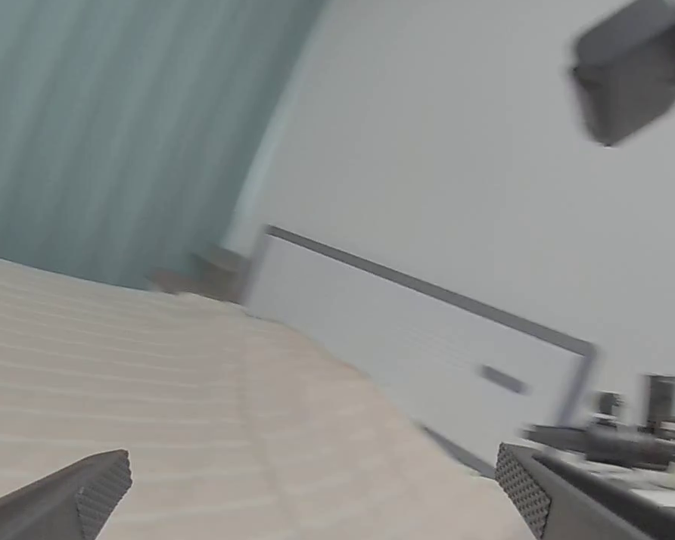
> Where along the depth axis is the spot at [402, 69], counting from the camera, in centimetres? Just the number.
161.8
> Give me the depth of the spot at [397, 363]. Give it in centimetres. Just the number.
129.5
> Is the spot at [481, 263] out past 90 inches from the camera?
no
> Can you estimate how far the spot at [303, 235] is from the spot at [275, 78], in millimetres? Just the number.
949
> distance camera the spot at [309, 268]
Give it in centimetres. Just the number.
165.0
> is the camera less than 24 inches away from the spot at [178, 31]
no
